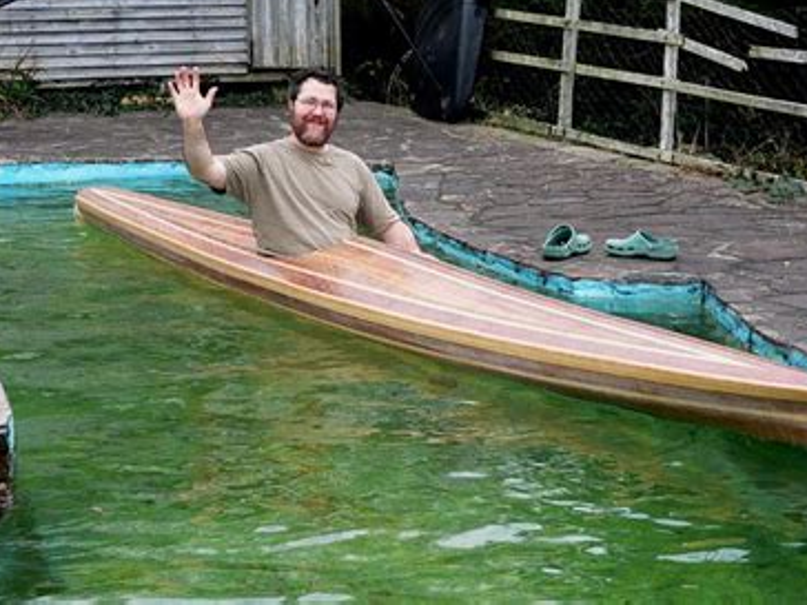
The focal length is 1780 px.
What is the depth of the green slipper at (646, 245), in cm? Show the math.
Edges: (604, 243), (679, 249)
Real size across the line of sight ≈ 37.9 cm
Size in the image = √((679 - 604)² + (249 - 243)²) = 75 px
Depth = focal length · real size / size in the image = 1780 · 37.9 / 75 = 899.5 cm
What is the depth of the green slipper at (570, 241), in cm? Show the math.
Edges: (542, 244), (593, 244)
Real size across the line of sight ≈ 26.0 cm
Size in the image = 593 - 542 = 51 px
Depth = focal length · real size / size in the image = 1780 · 26.0 / 51 = 907.5 cm
